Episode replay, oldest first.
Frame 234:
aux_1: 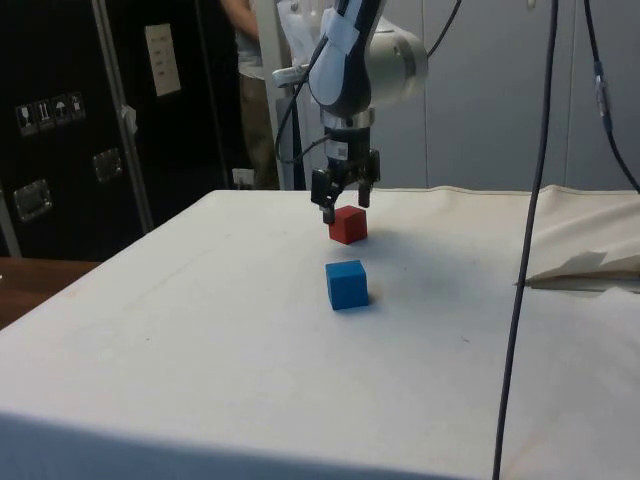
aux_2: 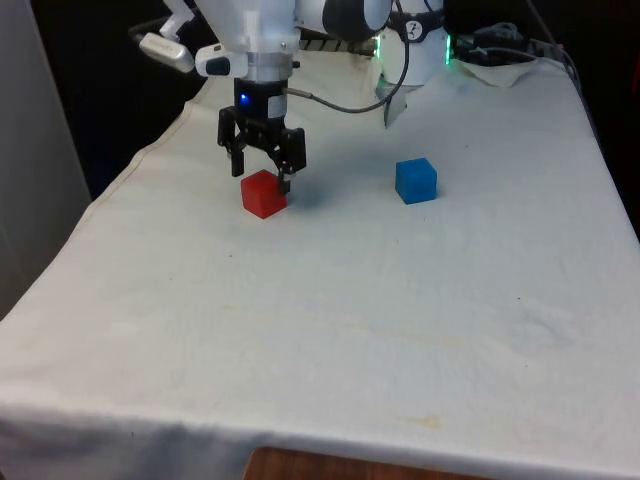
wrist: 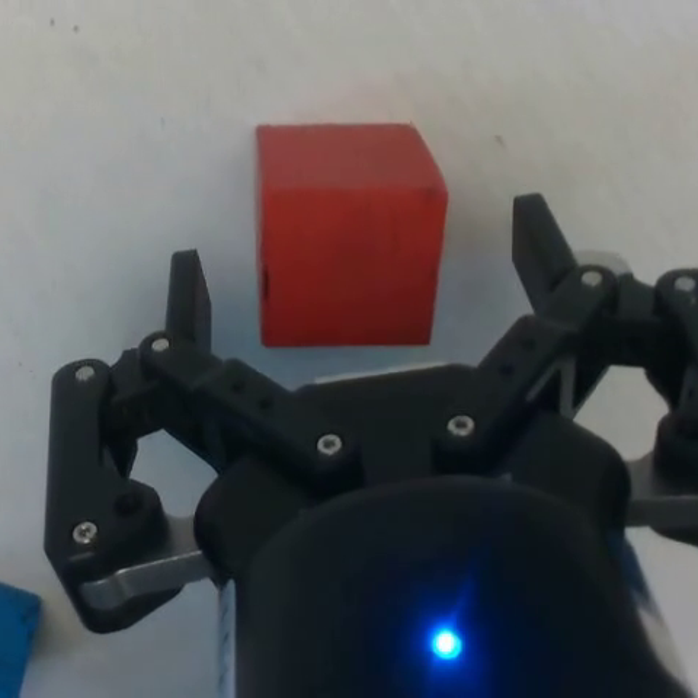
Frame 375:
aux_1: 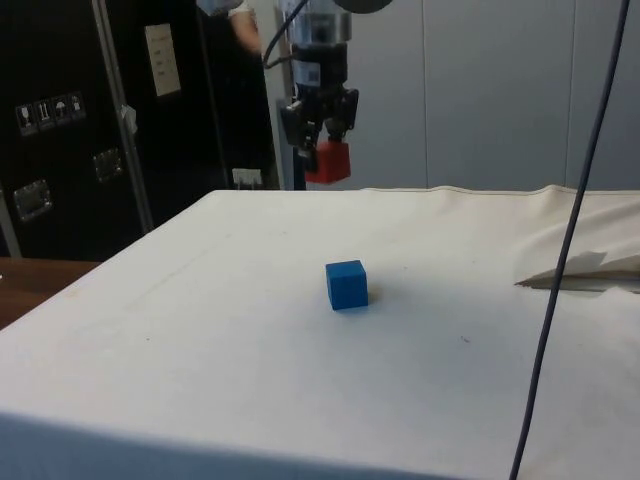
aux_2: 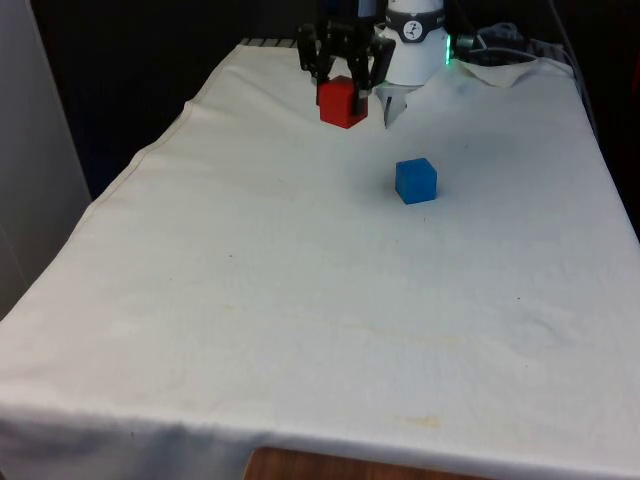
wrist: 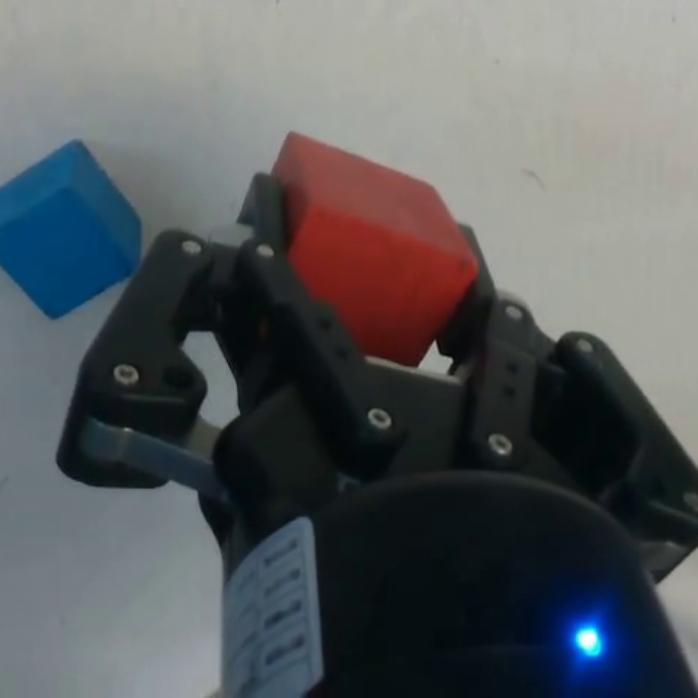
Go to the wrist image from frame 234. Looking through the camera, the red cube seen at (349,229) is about 23.5 cm away.
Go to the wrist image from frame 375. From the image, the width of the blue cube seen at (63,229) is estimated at 6.4 cm.
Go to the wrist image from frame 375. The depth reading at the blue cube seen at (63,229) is 37.3 cm.
